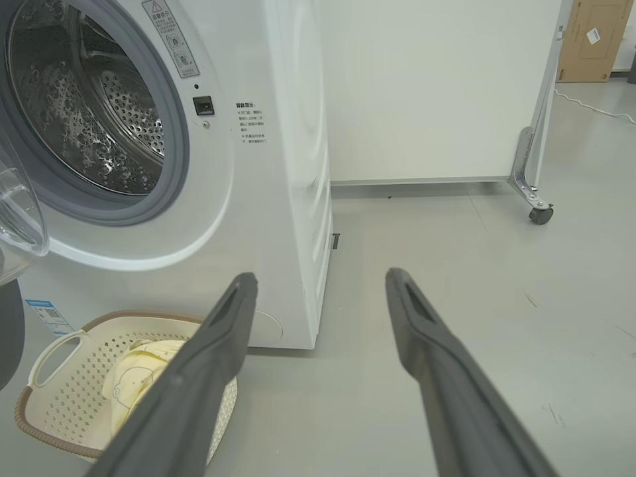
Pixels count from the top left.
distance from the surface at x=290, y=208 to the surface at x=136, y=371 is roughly 0.335 m
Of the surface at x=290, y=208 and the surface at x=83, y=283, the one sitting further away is the surface at x=83, y=283.
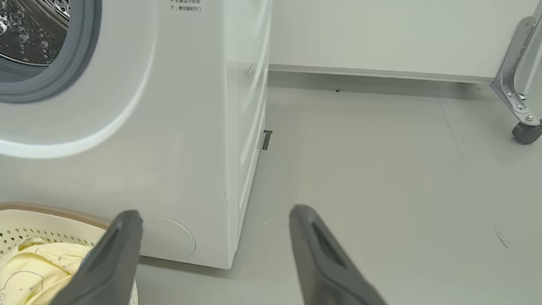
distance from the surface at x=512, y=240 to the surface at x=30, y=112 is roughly 0.792 m
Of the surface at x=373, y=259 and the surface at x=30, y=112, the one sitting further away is the surface at x=373, y=259.
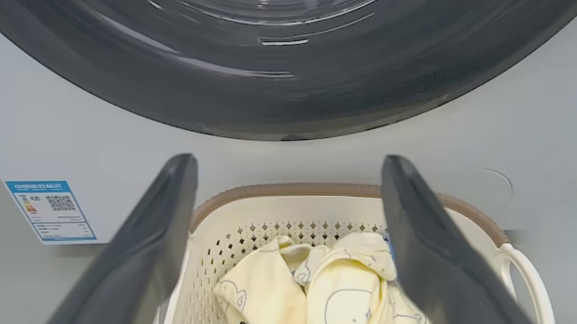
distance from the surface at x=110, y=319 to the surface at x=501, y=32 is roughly 0.317 m
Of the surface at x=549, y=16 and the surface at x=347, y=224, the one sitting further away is the surface at x=347, y=224.
